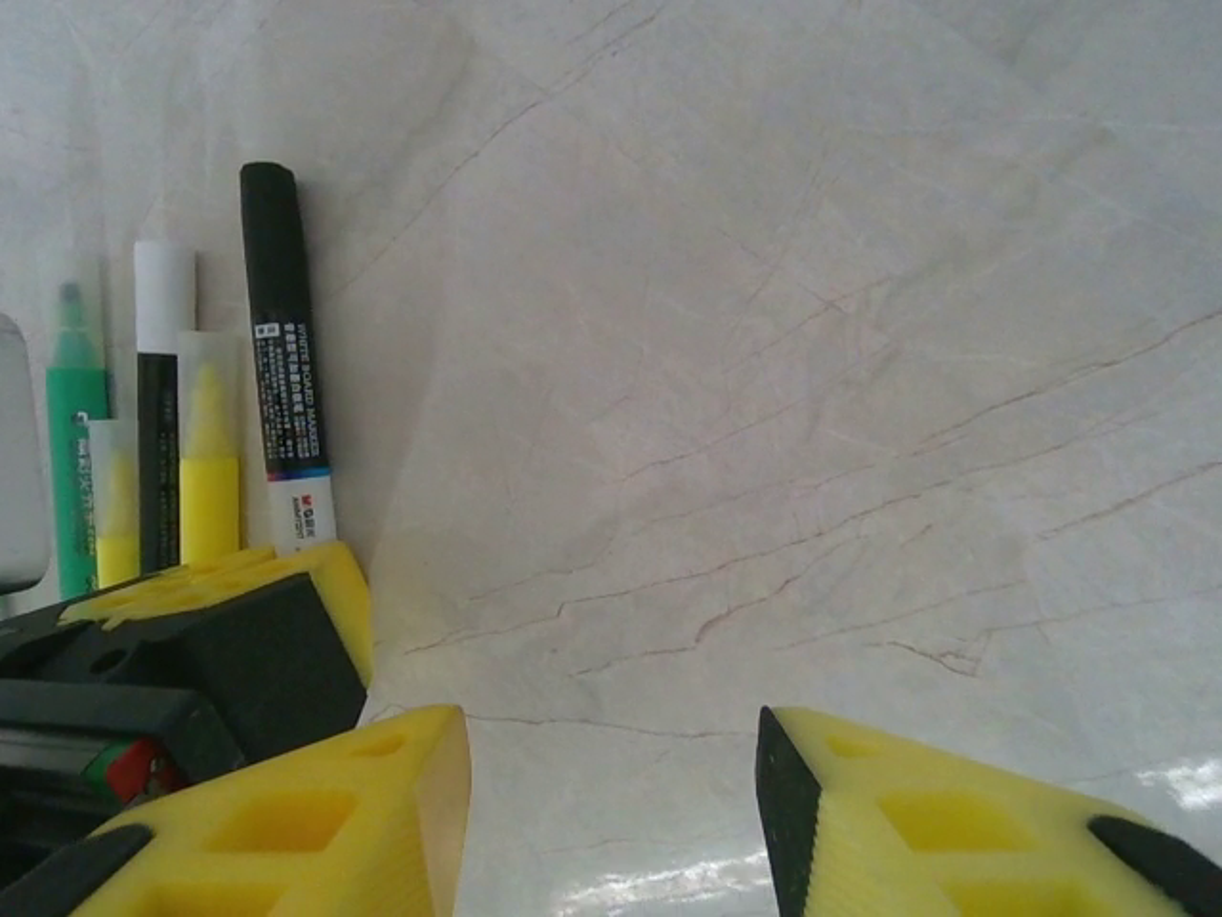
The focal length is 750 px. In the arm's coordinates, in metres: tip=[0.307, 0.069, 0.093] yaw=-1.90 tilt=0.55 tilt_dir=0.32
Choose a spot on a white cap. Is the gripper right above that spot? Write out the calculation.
White cap: at (163, 262)
Going straight down, the gripper lands at: (737, 604)
Error right in the picture ≈ -0.159 m
Error up in the picture ≈ 0.089 m
Picture right, in the arm's axes = (cos(yaw), sin(yaw)) = (cos(-1.90), sin(-1.90)) = (-0.323, -0.946)
Picture up, in the arm's axes = (-sin(yaw), cos(yaw)) = (0.946, -0.323)
Move = error right × picture right + error up × picture up = -0.159 × (-0.323, -0.946) + 0.089 × (0.946, -0.323) = (0.136, 0.122) m
Goal = tip + move = (0.307, 0.069) + (0.136, 0.122) = (0.443, 0.191) m
Length of the move = √(0.136² + 0.122²) = 0.183 m
Lined up (within 0.02 m)? 0.183 ≥ 0.02, so no
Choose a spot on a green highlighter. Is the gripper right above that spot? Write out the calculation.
Green highlighter: at (79, 400)
Going straight down, the gripper lands at: (737, 604)
Error right in the picture ≈ -0.198 m
Error up in the picture ≈ 0.052 m
Picture right, in the arm's axes = (cos(yaw), sin(yaw)) = (cos(-1.90), sin(-1.90)) = (-0.323, -0.946)
Picture up, in the arm's axes = (-sin(yaw), cos(yaw)) = (0.946, -0.323)
Move = error right × picture right + error up × picture up = -0.198 × (-0.323, -0.946) + 0.052 × (0.946, -0.323) = (0.113, 0.171) m
Goal = tip + move = (0.307, 0.069) + (0.113, 0.171) = (0.420, 0.240) m
Length of the move = √(0.113² + 0.171²) = 0.205 m
Lined up (within 0.02 m)? 0.205 ≥ 0.02, so no
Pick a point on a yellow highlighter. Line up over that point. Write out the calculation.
Yellow highlighter: at (210, 524)
Going straight down, the gripper lands at: (737, 604)
Error right in the picture ≈ -0.146 m
Error up in the picture ≈ 0.016 m
Picture right, in the arm's axes = (cos(yaw), sin(yaw)) = (cos(-1.90), sin(-1.90)) = (-0.323, -0.946)
Picture up, in the arm's axes = (-sin(yaw), cos(yaw)) = (0.946, -0.323)
Move = error right × picture right + error up × picture up = -0.146 × (-0.323, -0.946) + 0.016 × (0.946, -0.323) = (0.062, 0.133) m
Goal = tip + move = (0.307, 0.069) + (0.062, 0.133) = (0.369, 0.202) m
Length of the move = √(0.062² + 0.133²) = 0.147 m
Lined up already (within 0.02 m)? 0.147 ≥ 0.02, so no
